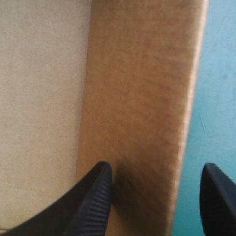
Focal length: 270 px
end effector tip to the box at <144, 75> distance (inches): 1.9
